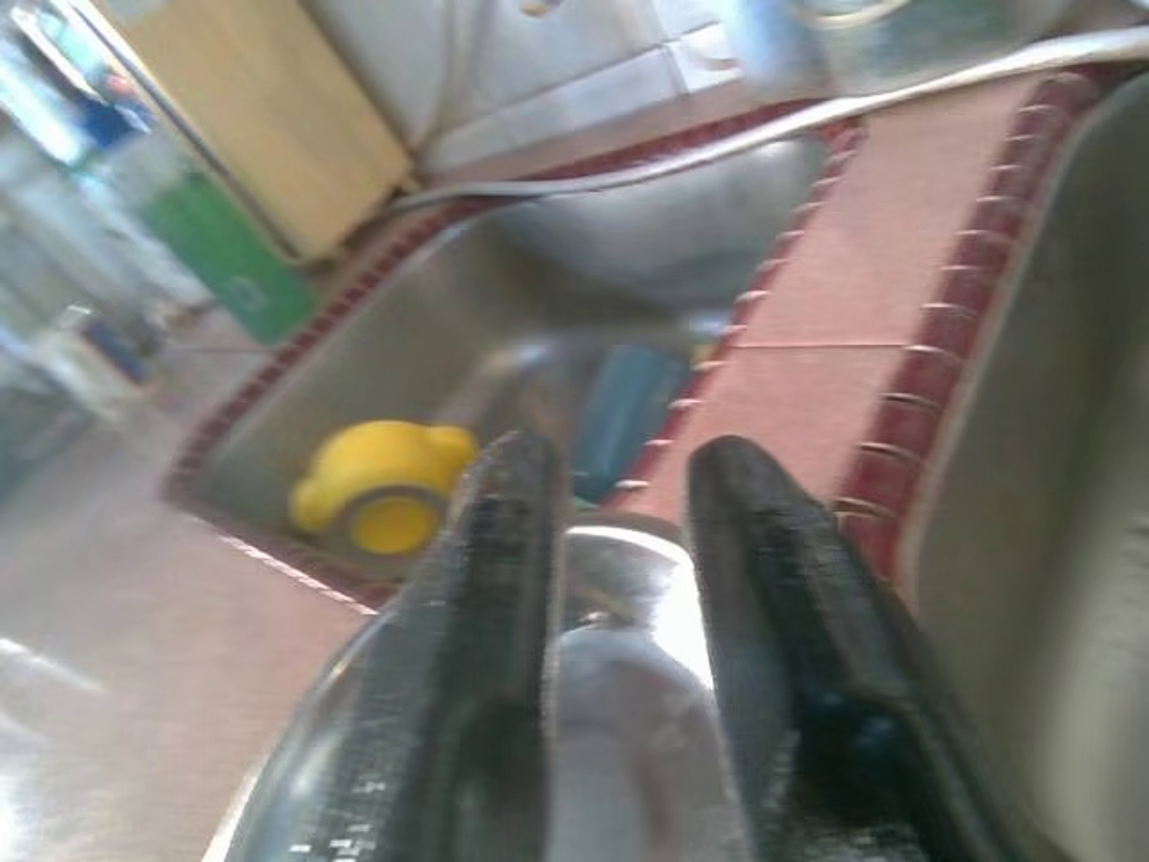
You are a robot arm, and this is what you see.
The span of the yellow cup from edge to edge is 11 centimeters.
